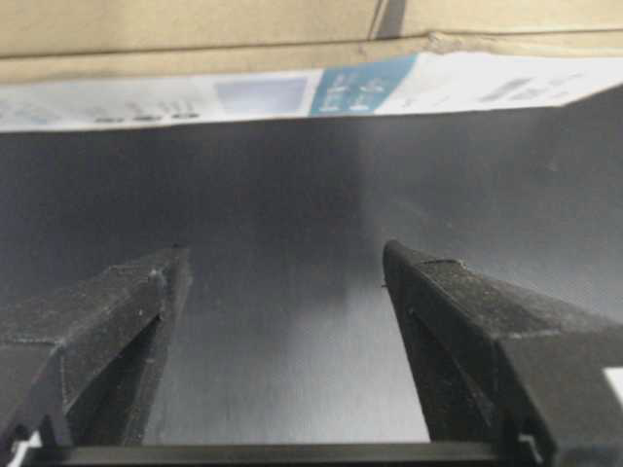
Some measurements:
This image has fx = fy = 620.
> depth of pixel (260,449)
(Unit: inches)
3.3
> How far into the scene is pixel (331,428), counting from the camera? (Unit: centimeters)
16.8
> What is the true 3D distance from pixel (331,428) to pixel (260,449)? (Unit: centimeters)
8.8
